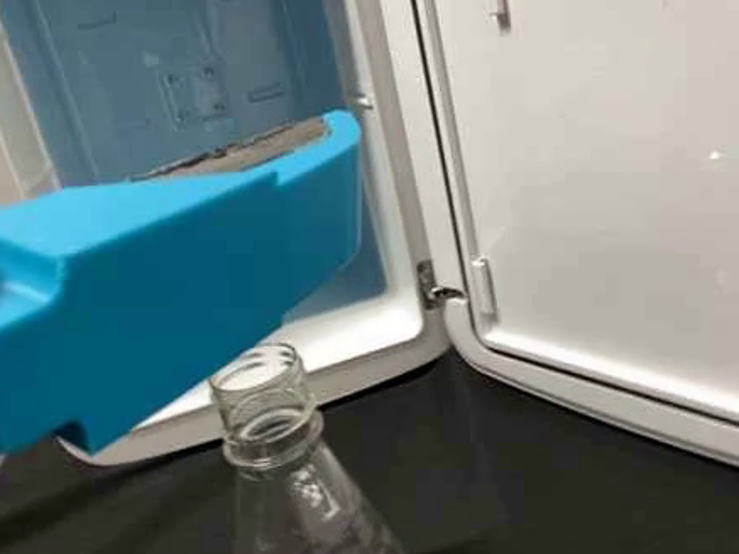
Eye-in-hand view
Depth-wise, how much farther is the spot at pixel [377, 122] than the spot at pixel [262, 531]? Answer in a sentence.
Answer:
The depth offset of the spot at pixel [377, 122] relative to the spot at pixel [262, 531] is 18.6 cm.
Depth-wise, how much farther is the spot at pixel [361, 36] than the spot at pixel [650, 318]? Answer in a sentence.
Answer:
The depth offset of the spot at pixel [361, 36] relative to the spot at pixel [650, 318] is 7.6 cm.
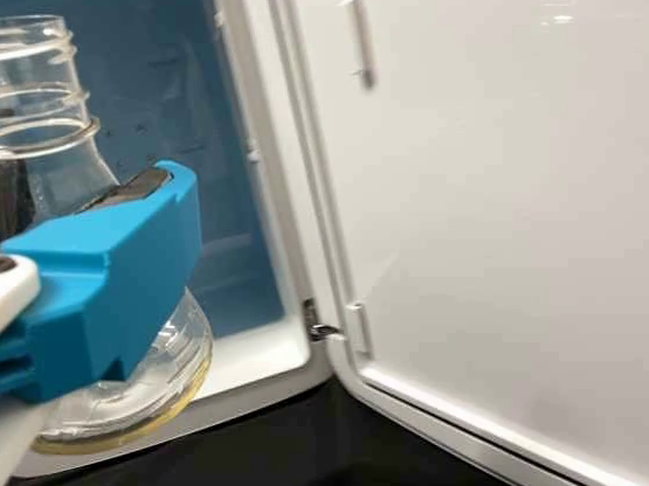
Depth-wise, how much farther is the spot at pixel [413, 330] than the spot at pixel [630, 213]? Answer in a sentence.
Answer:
The depth offset of the spot at pixel [413, 330] relative to the spot at pixel [630, 213] is 10.9 cm.
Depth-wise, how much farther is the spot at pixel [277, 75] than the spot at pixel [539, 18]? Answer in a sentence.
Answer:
The depth offset of the spot at pixel [277, 75] relative to the spot at pixel [539, 18] is 12.1 cm.
